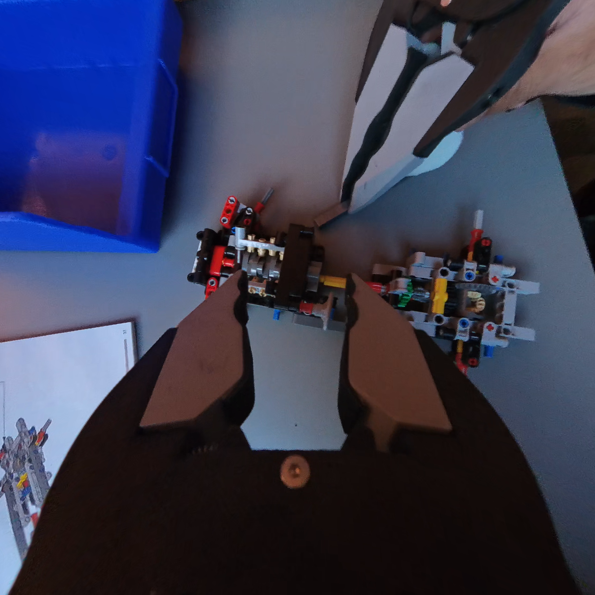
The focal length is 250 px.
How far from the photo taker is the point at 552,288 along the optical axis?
18.8 centimetres

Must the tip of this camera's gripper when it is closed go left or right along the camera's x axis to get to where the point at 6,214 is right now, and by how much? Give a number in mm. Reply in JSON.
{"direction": "left", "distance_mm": 135}

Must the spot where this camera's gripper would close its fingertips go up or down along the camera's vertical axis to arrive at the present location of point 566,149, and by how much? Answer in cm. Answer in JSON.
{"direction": "up", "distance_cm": 49.8}

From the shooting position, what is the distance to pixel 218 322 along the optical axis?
0.094 meters

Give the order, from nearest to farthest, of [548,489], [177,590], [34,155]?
[177,590] → [548,489] → [34,155]

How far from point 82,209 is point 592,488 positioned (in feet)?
1.494

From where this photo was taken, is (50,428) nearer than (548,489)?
No

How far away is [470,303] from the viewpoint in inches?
6.85

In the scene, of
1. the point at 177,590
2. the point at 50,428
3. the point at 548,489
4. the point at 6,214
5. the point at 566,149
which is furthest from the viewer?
the point at 566,149

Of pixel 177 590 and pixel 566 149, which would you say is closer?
pixel 177 590

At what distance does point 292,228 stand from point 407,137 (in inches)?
3.32

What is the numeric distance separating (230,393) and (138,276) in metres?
0.196

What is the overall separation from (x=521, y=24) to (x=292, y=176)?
0.491 feet

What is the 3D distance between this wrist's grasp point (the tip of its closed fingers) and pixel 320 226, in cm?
6.9

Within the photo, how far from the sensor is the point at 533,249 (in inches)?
7.58

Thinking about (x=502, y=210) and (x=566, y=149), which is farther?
(x=566, y=149)

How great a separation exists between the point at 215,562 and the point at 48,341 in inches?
10.45

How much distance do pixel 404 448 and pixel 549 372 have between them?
201 millimetres

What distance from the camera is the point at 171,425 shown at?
2.43 inches

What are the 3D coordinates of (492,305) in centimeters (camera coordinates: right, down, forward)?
(13.6, 0.5, 17.5)

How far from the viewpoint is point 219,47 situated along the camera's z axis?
0.237m

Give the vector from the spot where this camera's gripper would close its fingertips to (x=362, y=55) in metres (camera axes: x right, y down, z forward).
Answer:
(0.058, -0.202, 0.071)

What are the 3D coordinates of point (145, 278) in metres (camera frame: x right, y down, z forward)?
(-0.132, -0.017, 0.216)

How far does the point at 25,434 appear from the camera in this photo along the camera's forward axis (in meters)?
0.205

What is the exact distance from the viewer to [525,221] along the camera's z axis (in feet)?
0.640

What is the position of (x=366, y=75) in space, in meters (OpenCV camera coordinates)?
(0.044, -0.141, 0.159)

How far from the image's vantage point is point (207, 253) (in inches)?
7.25
